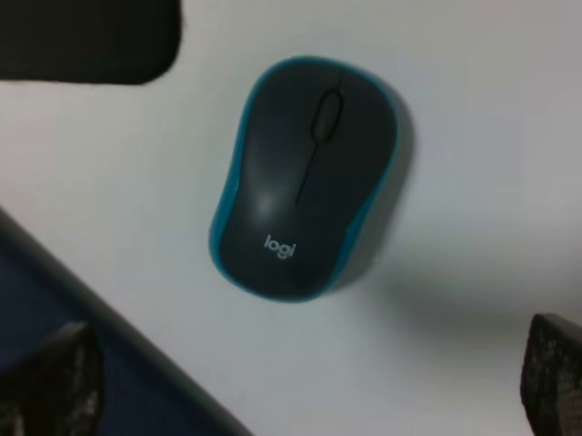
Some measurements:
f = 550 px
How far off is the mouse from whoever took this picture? About 0.189 m.
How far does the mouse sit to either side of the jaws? 0.006 m to the right.
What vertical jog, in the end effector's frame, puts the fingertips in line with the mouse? 0.027 m up.
